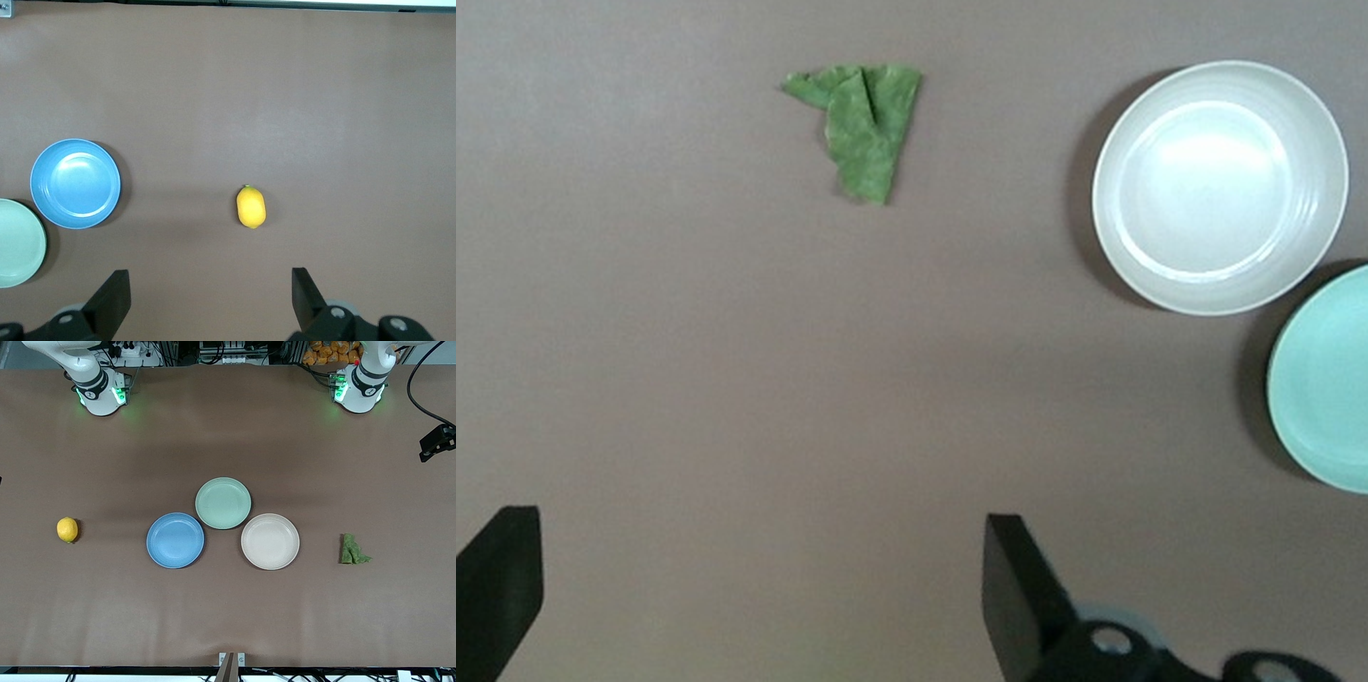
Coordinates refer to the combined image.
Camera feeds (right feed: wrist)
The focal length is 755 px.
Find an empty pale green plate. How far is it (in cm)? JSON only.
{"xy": [1354, 375], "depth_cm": 61.9}
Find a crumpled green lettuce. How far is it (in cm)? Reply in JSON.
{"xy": [862, 125], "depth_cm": 59.3}
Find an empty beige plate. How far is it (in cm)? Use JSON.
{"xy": [1219, 186], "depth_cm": 59.7}
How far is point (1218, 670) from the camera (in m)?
0.669
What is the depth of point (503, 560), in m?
0.132
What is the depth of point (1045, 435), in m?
0.640
